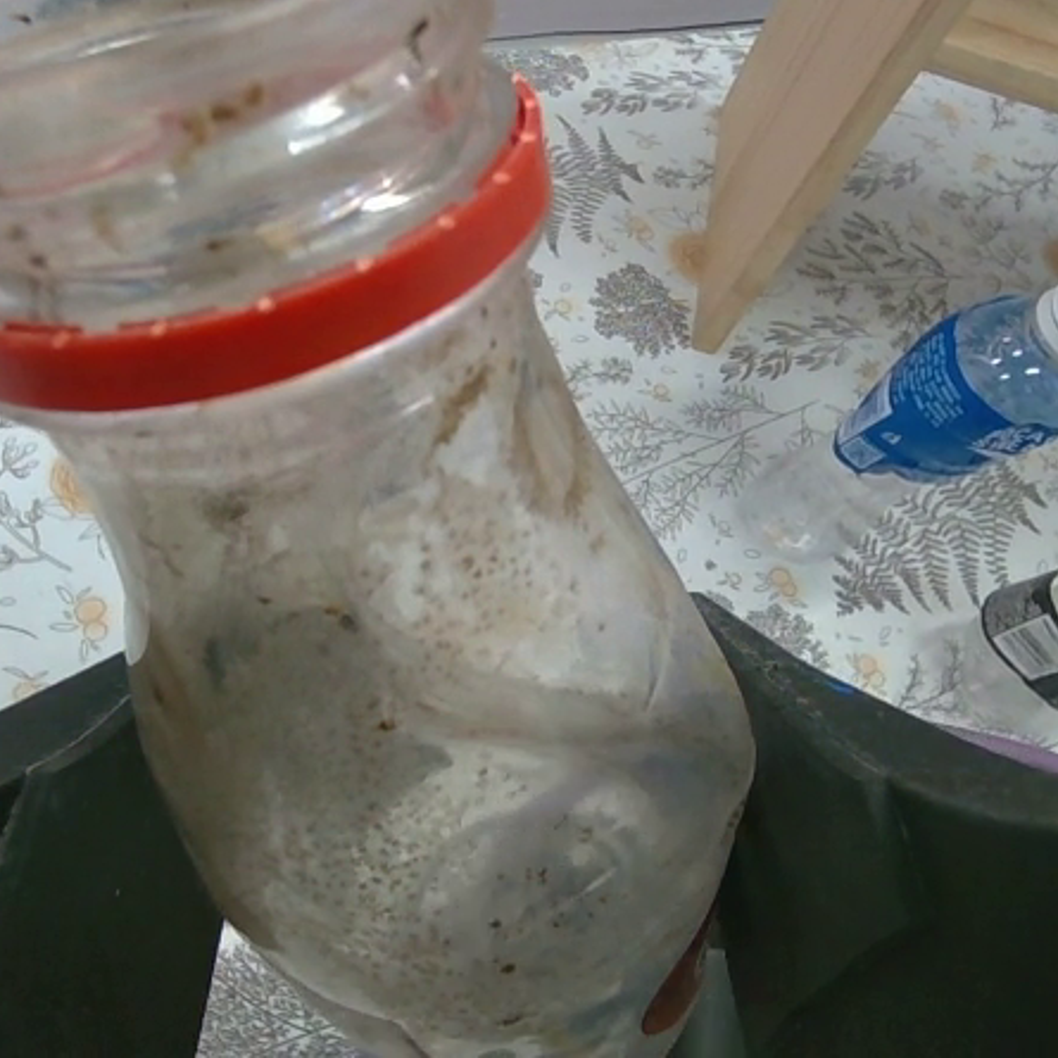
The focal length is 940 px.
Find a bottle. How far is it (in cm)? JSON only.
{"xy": [990, 386], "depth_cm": 33.3}
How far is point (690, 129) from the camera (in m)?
0.60
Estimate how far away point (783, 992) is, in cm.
9.1
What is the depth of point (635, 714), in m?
0.09
